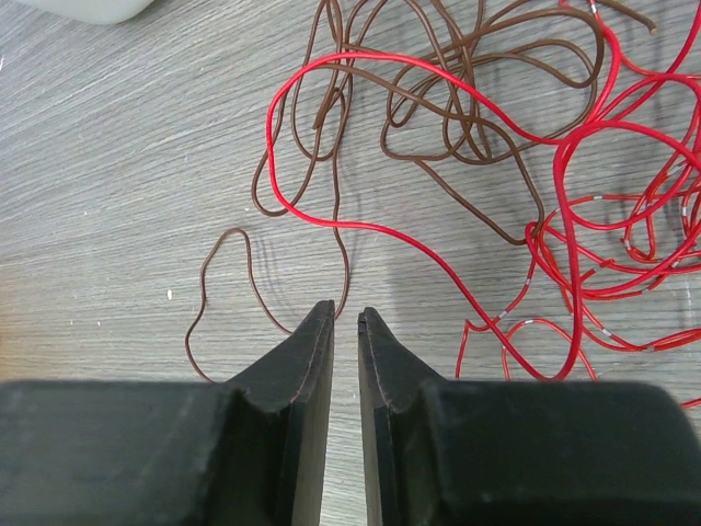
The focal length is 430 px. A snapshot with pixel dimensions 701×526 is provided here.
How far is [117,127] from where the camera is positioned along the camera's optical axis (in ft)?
0.89

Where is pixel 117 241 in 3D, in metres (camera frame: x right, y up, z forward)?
(-0.155, 0.014, 0.281)

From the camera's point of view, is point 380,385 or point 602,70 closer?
point 380,385

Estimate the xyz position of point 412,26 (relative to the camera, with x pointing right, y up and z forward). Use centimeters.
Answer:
(2.5, 9.8, 17.7)

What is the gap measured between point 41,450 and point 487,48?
18.1 cm

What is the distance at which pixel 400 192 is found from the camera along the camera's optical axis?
0.19 m

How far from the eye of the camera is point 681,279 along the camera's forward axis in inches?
5.68

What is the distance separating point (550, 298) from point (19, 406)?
166mm

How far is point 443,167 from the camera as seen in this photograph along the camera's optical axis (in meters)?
0.18

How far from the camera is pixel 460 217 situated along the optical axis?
0.580ft

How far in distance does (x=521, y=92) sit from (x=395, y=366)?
12.4 centimetres

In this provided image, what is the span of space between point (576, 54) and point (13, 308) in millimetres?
430

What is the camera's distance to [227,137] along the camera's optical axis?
0.23 metres

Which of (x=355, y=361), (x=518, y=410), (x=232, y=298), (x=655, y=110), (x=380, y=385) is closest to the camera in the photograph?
(x=518, y=410)

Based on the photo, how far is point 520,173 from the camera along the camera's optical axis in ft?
0.54

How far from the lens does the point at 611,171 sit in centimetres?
15.0
